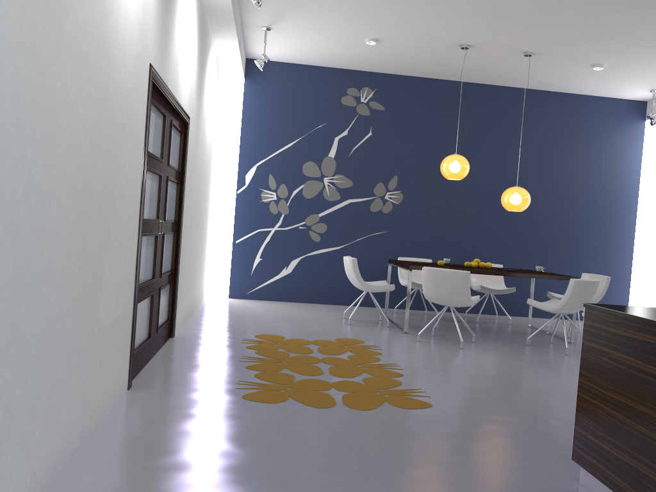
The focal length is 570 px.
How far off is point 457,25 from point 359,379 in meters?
4.22

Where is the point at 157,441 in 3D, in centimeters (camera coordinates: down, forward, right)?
(97, 282, -85)

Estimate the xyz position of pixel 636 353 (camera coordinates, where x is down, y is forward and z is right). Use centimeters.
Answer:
(44, 234, 127)

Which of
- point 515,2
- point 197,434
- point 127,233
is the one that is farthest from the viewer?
point 515,2

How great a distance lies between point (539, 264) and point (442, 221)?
1.68 meters

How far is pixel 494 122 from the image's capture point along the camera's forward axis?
340 inches

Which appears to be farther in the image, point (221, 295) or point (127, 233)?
point (221, 295)

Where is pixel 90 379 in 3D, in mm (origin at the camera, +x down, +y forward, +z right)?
(653, 2776, -1163)

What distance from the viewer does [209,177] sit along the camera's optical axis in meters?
7.39

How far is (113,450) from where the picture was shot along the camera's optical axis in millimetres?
2671

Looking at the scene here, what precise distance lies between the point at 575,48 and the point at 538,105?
195cm

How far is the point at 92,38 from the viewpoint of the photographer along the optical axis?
244cm

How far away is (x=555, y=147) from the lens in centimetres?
875

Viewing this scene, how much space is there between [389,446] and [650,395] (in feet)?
4.26

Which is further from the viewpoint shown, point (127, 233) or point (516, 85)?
point (516, 85)

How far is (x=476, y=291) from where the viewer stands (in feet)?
26.2

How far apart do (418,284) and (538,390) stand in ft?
11.0

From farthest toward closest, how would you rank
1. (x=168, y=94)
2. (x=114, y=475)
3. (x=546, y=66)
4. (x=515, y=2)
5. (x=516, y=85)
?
(x=516, y=85) > (x=546, y=66) > (x=515, y=2) > (x=168, y=94) > (x=114, y=475)

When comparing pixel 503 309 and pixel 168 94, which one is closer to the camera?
pixel 168 94

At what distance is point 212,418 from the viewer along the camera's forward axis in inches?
126

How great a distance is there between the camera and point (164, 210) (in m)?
4.50

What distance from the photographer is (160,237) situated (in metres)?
4.43

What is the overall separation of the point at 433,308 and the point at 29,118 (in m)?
7.38
